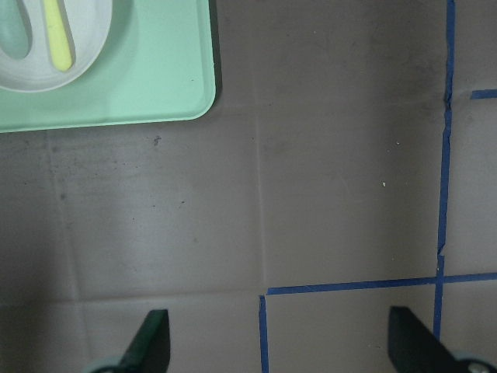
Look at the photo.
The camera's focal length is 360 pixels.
For alignment with the plate at <33, 73>, what lateral step should the arm take (centimeters)? -> 26.4 cm left
How far forward until the jaws are level with the plate at <33, 73> (centimeters)? -> about 26.9 cm
